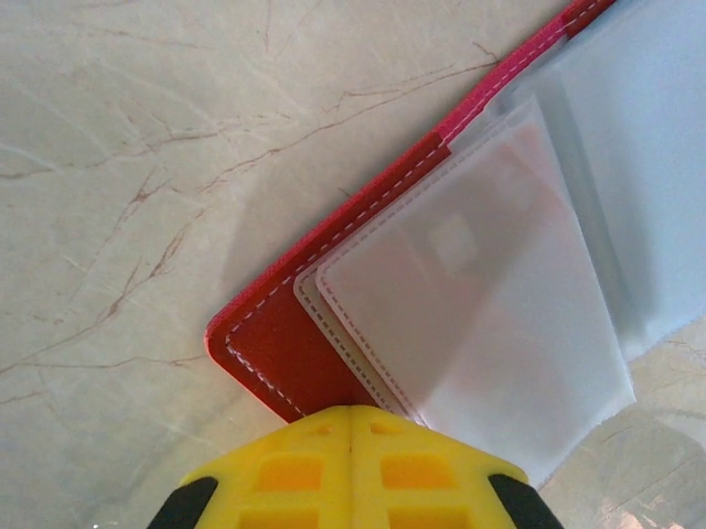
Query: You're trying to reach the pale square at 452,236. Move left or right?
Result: right
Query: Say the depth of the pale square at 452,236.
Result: 84mm
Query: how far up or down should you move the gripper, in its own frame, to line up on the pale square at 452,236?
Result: 41mm up
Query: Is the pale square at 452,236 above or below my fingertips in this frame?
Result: above
